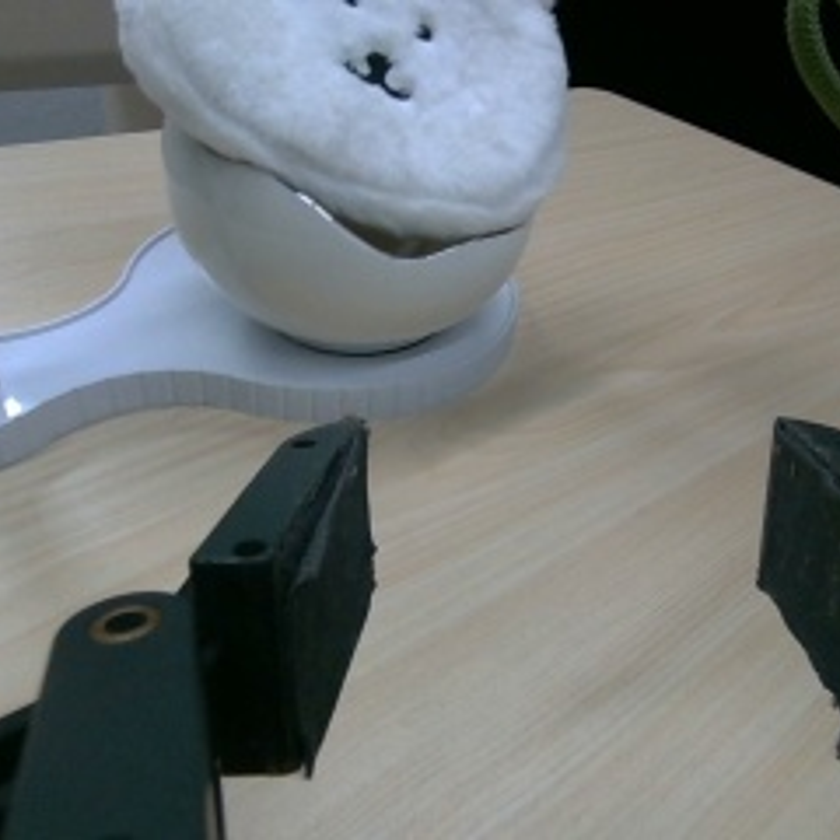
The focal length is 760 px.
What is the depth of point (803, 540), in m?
0.094
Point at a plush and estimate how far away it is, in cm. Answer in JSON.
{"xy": [390, 99], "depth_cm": 24.0}
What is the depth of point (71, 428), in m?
0.252
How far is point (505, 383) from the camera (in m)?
0.314
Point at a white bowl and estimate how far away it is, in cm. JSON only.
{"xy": [355, 299], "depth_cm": 24.7}
